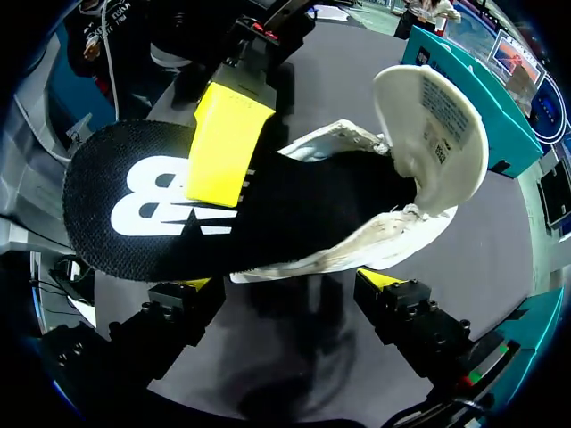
Estimate depth: pixel (432, 133).
(1) 71.4cm
(2) 7.6cm
(3) 16.1cm
(4) 33.9cm

(2) 7.6cm

Depth-wise, pixel (377, 60) or pixel (137, 201): which comes first?
(1) pixel (377, 60)
(2) pixel (137, 201)

(2) pixel (137, 201)

Distance from camera: which is greater, pixel (398, 101) or pixel (299, 49)?
(1) pixel (398, 101)
(2) pixel (299, 49)

(2) pixel (299, 49)

